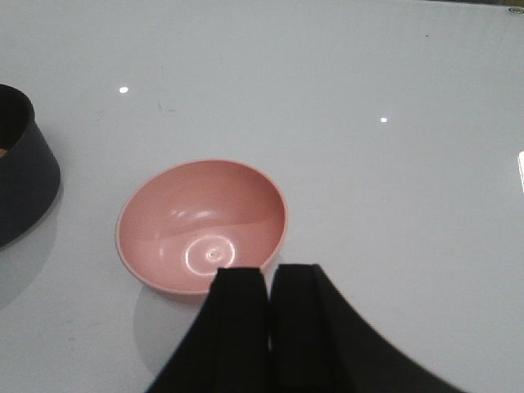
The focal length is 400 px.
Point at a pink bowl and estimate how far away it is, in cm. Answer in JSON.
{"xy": [205, 216], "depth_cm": 37.2}
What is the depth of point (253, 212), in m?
0.359
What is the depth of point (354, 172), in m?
0.431
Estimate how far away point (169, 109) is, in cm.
52.3
